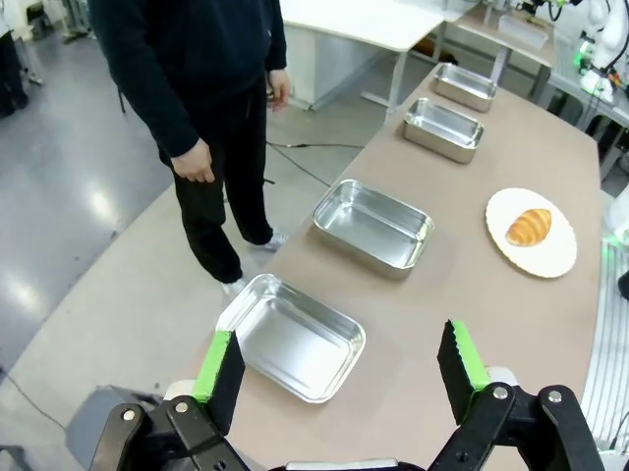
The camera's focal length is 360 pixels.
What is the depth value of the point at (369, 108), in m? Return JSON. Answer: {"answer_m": 2.35}
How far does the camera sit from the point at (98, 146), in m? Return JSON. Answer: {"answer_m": 2.10}
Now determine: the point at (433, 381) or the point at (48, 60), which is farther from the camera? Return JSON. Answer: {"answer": "point at (48, 60)"}
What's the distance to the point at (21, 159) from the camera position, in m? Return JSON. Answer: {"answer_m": 2.05}
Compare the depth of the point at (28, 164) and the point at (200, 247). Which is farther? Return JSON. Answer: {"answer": "point at (28, 164)"}
